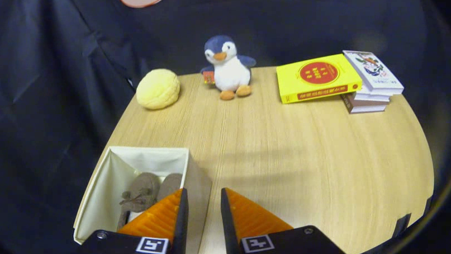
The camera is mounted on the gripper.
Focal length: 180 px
(1) Up or down: where is the yellow book in the image relative to the box located at [127, 161]?
1. up
2. down
Solution: 1.
(2) Up or down: where is the box located at [127, 161] in the image relative to the yellow bun-shaped plush?
1. up
2. down
Solution: 2.
(3) From this view, does the yellow bun-shaped plush appear wider than 300 millimetres?
1. No
2. Yes
Solution: 1.
(4) in the frame, does the yellow book sit left or right of the box located at [127, 161]?
1. right
2. left
Solution: 1.
(5) For the yellow book, the stationary target, which direction must the yellow bun-shaped plush be moved horizontally in the image?
1. left
2. right
Solution: 2.
